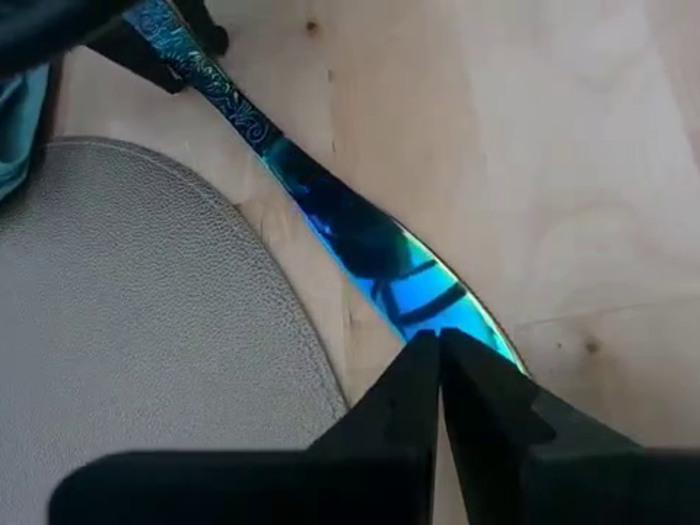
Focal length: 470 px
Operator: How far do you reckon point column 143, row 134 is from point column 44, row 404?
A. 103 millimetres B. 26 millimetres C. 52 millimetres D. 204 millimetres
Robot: A
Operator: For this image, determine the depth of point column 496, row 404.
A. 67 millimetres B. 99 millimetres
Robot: A
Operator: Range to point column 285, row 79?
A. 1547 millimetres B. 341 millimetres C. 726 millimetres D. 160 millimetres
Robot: D
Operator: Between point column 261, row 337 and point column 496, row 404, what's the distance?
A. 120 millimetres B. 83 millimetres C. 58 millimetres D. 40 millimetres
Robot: B
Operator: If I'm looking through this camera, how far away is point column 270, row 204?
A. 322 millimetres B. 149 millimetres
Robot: B
